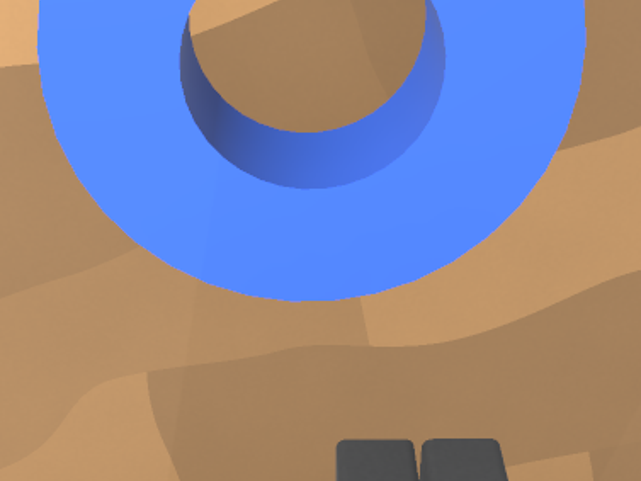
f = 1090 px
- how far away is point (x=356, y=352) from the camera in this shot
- 6.8 inches
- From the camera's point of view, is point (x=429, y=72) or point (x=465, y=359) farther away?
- point (x=465, y=359)
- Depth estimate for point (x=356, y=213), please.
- 5.5 inches
